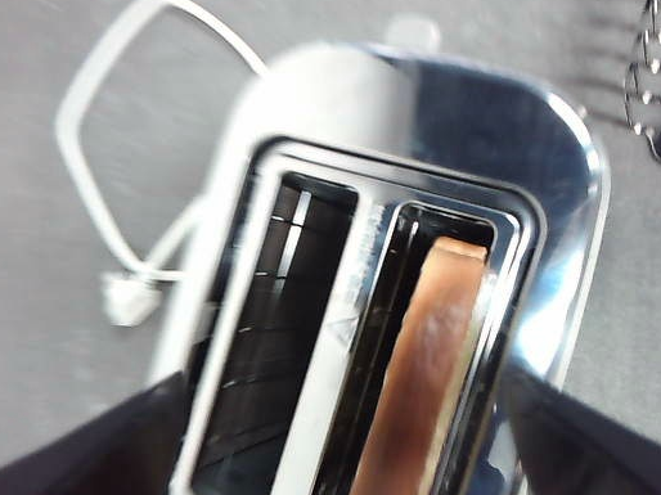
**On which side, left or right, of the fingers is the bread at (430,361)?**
Right.

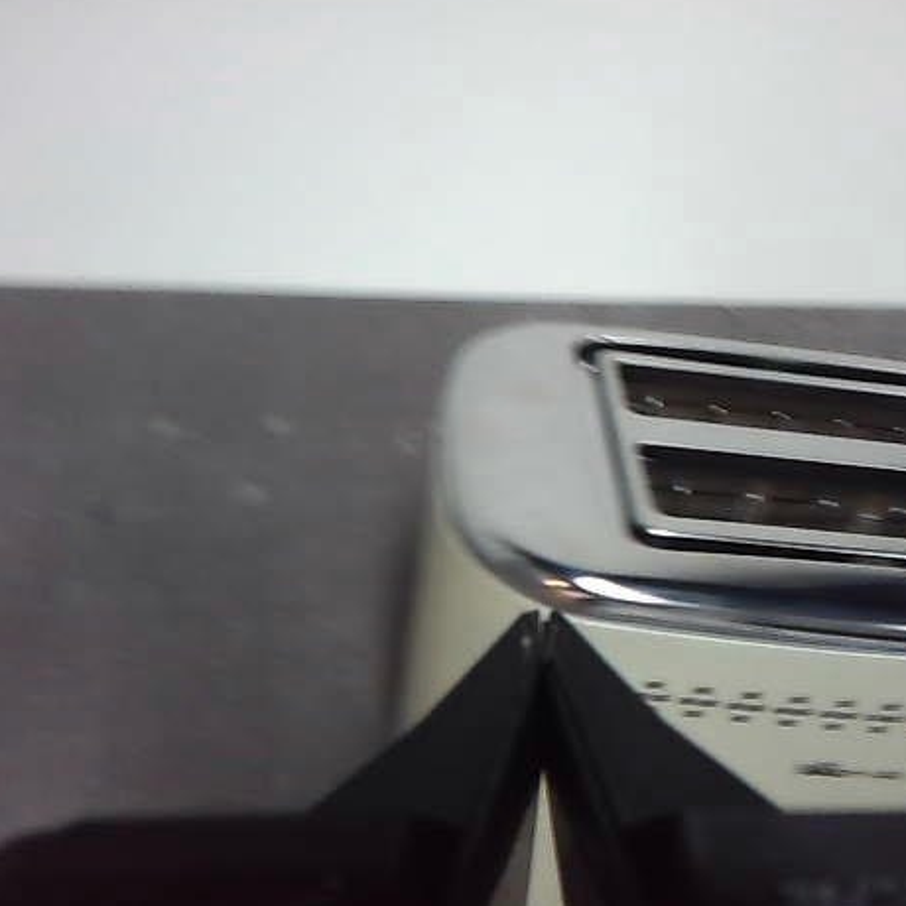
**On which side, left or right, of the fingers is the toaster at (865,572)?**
Right.

